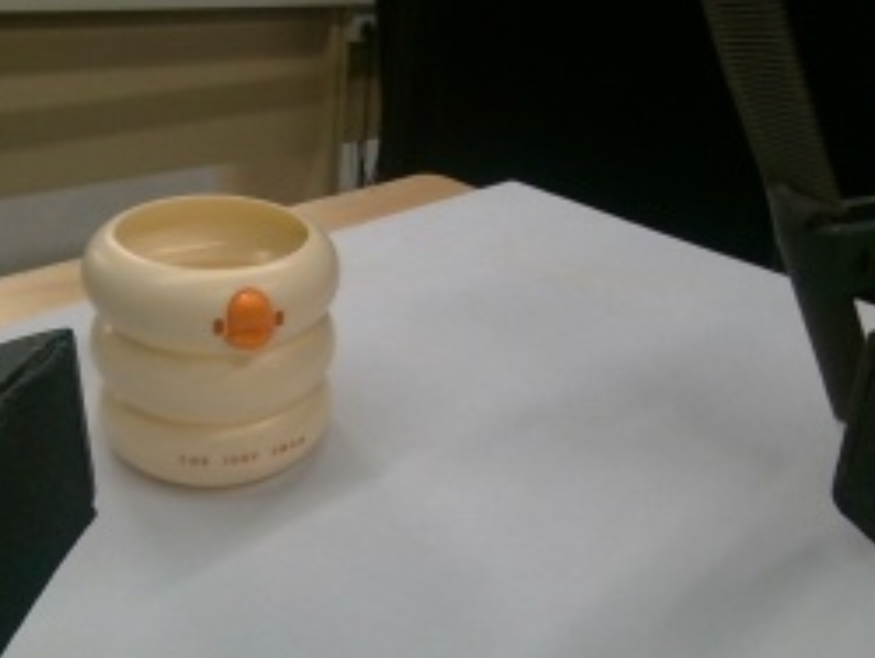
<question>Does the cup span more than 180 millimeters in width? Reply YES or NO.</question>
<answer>NO</answer>
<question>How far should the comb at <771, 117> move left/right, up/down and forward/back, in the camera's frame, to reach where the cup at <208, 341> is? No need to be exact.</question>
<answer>Left: 193 millimeters / down: 75 millimeters / forward: 26 millimeters</answer>
